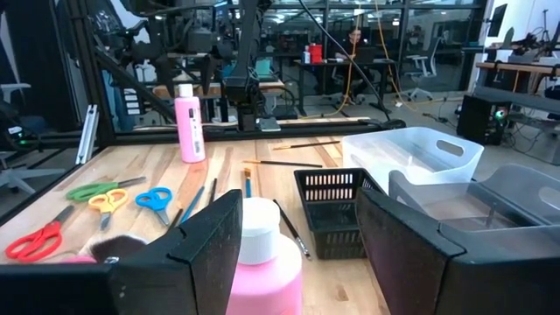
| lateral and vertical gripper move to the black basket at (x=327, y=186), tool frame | 6.5 cm right; 14.3 cm down |
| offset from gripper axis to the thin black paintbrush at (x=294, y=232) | 1.0 cm right; 17.3 cm down |
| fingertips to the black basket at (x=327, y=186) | 34.5 cm |
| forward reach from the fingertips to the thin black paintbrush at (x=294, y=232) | 22.9 cm |
